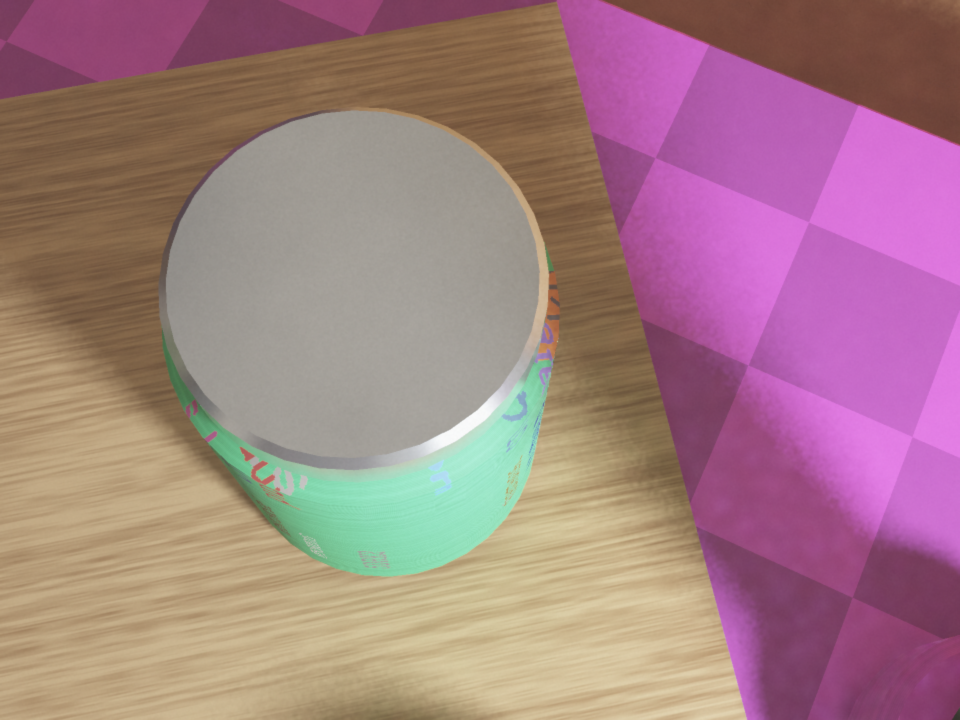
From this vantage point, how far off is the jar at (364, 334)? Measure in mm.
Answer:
About 257 mm.
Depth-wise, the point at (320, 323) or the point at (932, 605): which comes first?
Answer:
The point at (320, 323).
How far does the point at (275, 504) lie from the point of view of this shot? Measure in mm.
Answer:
About 289 mm.
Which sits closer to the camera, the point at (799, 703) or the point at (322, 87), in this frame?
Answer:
The point at (799, 703).
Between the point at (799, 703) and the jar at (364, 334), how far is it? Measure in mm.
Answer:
About 184 mm.
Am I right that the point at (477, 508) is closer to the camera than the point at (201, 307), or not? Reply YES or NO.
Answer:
NO.
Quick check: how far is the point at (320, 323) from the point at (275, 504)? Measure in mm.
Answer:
About 53 mm.
